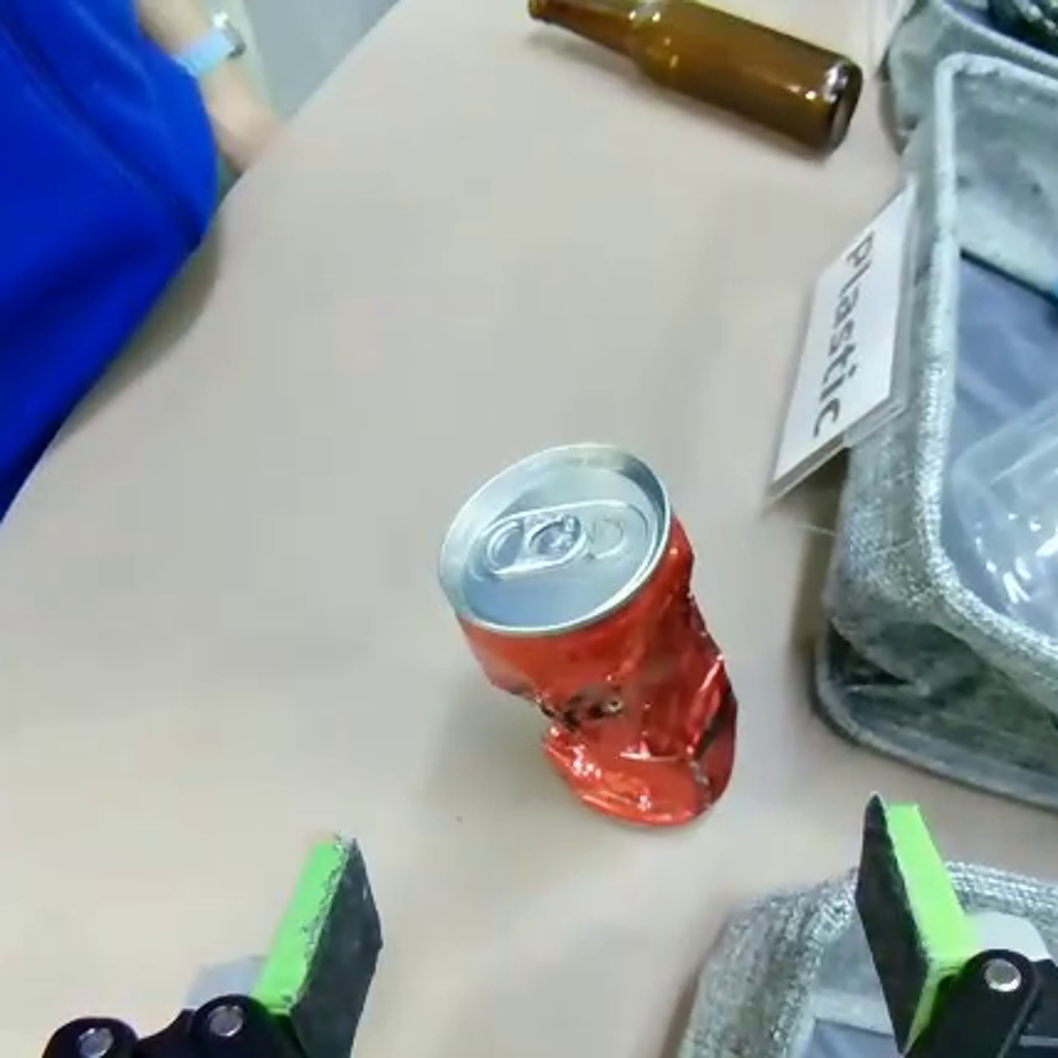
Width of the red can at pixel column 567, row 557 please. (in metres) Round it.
0.05

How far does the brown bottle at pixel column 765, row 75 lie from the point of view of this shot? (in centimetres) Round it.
38

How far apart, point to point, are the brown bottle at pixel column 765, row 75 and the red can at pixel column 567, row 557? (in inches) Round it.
14

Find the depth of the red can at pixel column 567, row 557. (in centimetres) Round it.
18

